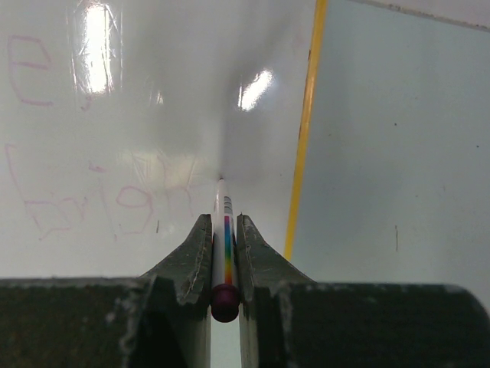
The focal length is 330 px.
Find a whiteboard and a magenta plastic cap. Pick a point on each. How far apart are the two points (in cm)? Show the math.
Whiteboard: pixel (88, 105), depth: about 20.1 cm
Magenta plastic cap: pixel (226, 299), depth: about 8.9 cm
Gap across the image: about 11.7 cm
Depth gap = 20.1 - 8.9 = 11.2 cm
Total distance = sqrt(gap across the image^2 + depth gap^2) = sqrt(11.7^2 + 11.2^2) = 16.2 cm
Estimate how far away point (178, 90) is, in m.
0.202
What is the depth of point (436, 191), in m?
0.345
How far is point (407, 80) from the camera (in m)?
0.402
